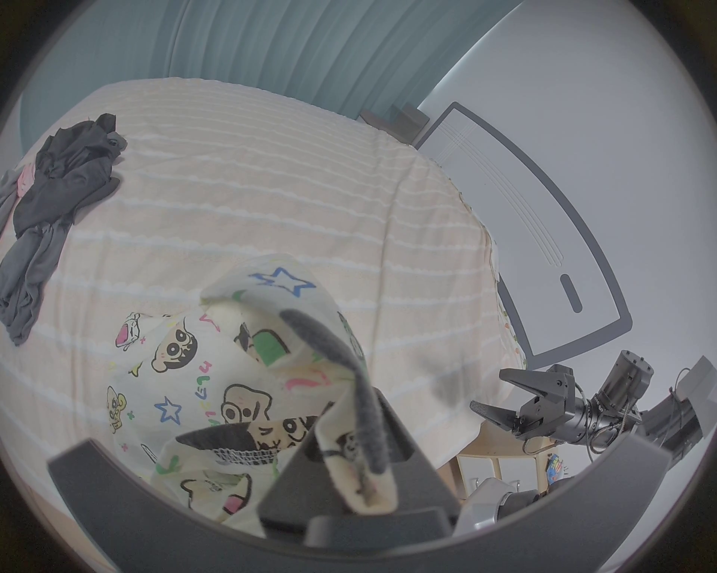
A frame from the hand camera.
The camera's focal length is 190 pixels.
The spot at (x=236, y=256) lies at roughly 0.252 metres from the camera.
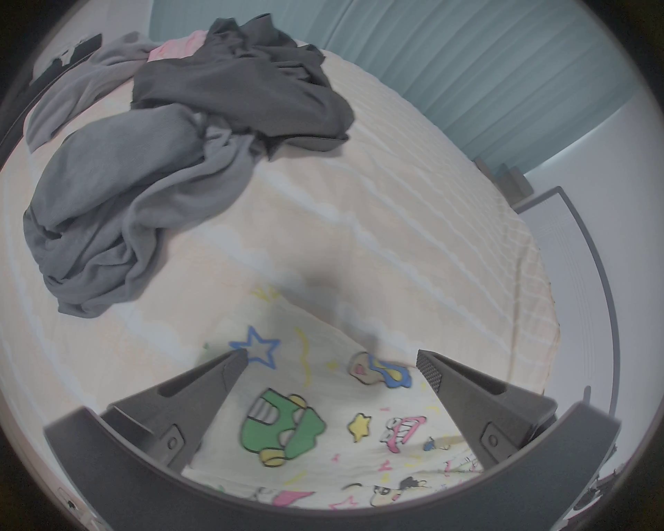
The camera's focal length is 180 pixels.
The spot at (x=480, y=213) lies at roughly 0.440 metres from the camera.
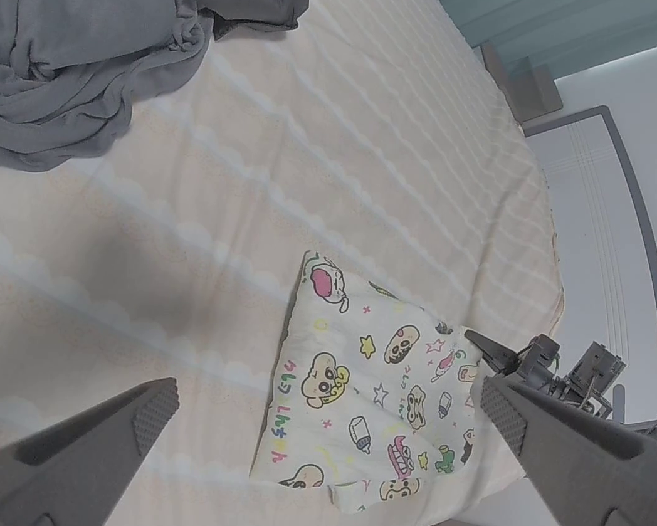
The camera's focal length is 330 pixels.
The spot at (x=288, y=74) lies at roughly 0.319 metres from the camera.
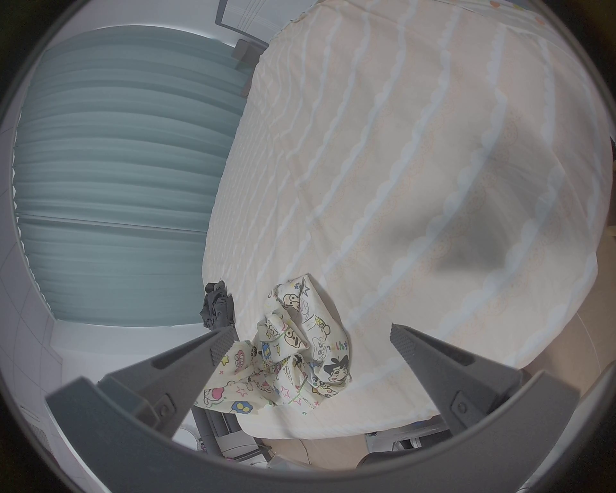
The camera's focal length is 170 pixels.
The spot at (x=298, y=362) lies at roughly 0.242 metres from the camera.
